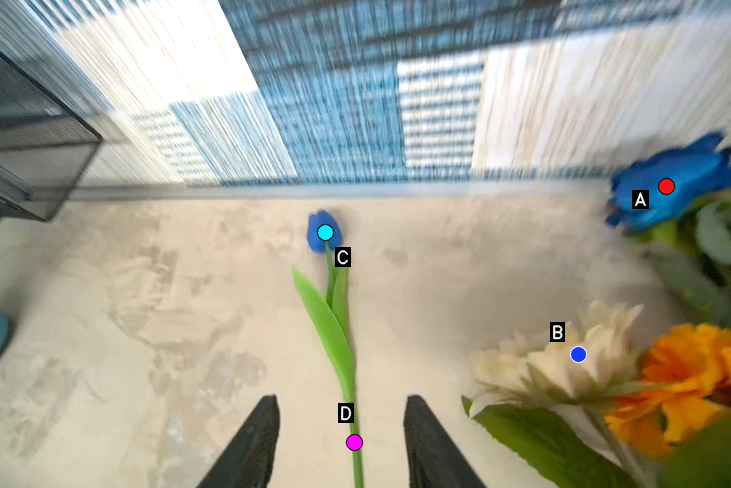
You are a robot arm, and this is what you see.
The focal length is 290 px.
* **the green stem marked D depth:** 20.5cm
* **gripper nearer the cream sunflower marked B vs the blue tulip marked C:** The cream sunflower
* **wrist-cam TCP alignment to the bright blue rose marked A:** 21.0cm to the right, 4.0cm up
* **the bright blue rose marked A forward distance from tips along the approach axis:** 11.8cm
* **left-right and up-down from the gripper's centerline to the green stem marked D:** 1.1cm to the right, 11.8cm down
